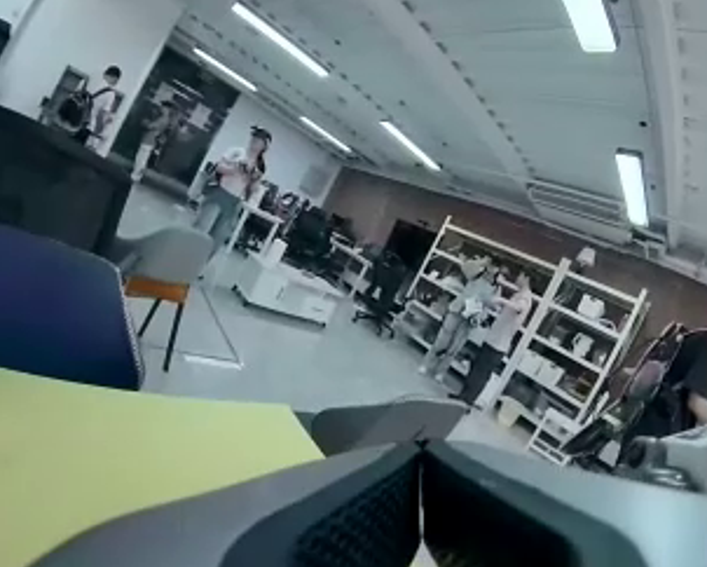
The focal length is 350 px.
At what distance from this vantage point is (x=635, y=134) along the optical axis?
224.2 cm

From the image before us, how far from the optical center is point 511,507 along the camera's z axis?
0.07 meters

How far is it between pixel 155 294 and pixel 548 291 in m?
3.92

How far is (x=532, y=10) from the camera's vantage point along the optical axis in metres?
1.76

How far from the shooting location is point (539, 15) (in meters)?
1.76

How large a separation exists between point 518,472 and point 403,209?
16.120 feet

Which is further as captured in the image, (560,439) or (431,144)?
(431,144)

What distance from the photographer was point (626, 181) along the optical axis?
2289 millimetres

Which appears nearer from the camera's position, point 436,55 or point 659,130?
point 659,130

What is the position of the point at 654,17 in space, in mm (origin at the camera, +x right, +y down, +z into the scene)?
(1391, -1288, 1056)

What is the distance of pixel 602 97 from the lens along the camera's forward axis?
2104mm

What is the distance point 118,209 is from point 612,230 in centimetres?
459.2

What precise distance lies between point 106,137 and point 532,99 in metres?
5.26

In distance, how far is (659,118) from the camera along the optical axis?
1658 mm

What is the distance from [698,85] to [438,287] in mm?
3595

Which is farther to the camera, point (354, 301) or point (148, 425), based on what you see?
point (354, 301)

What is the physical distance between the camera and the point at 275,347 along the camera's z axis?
9.299 ft

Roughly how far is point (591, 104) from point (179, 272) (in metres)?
3.13

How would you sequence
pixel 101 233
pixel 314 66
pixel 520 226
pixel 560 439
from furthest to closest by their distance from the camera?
pixel 520 226 → pixel 314 66 → pixel 560 439 → pixel 101 233

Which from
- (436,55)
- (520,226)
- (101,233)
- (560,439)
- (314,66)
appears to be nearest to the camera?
(101,233)

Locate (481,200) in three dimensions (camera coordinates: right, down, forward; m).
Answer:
(1.722, -1.140, 4.514)

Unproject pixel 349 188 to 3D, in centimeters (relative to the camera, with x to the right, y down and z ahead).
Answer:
(-7.1, -141.8, 519.1)

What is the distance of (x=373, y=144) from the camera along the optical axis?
15.518 ft
